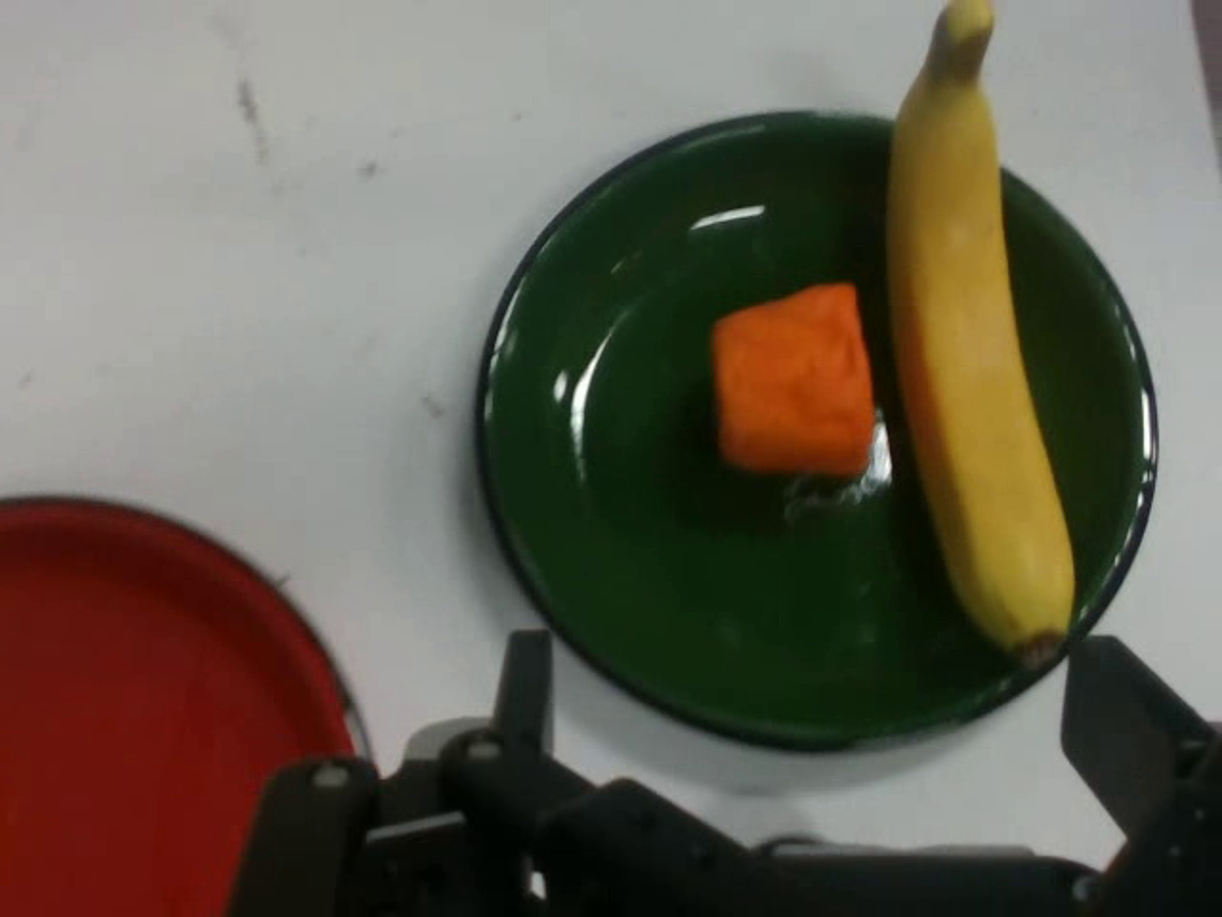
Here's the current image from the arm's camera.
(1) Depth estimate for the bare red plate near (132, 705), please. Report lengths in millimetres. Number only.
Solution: 376
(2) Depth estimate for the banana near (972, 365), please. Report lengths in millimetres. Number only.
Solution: 371
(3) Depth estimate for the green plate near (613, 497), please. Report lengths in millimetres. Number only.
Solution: 401
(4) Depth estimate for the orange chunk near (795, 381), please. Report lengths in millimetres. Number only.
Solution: 356
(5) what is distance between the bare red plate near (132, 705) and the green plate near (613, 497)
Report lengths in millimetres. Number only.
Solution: 171
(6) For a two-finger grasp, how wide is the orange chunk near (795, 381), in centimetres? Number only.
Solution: 4.8
